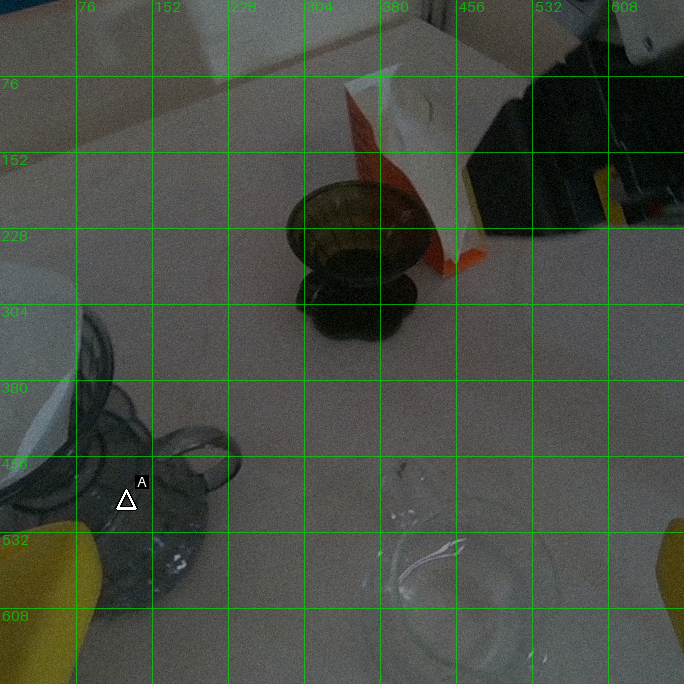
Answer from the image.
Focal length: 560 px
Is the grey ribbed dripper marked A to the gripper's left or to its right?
left
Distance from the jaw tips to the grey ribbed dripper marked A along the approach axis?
14.3 cm
